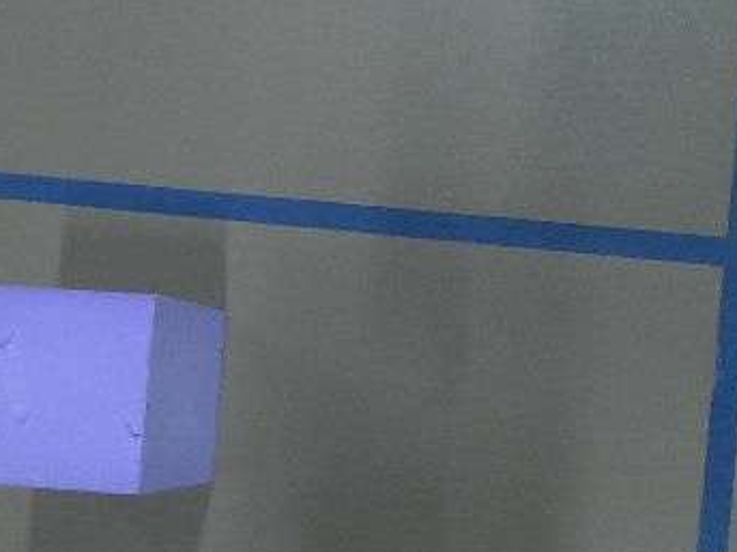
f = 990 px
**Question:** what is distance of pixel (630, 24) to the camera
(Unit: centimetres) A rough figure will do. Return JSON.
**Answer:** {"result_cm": 35}

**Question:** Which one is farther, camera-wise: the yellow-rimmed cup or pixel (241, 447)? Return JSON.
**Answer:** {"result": null}

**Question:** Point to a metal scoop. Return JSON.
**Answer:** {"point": null}

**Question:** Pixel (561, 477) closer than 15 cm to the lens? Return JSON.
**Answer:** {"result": false}

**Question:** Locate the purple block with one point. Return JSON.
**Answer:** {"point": [87, 391]}

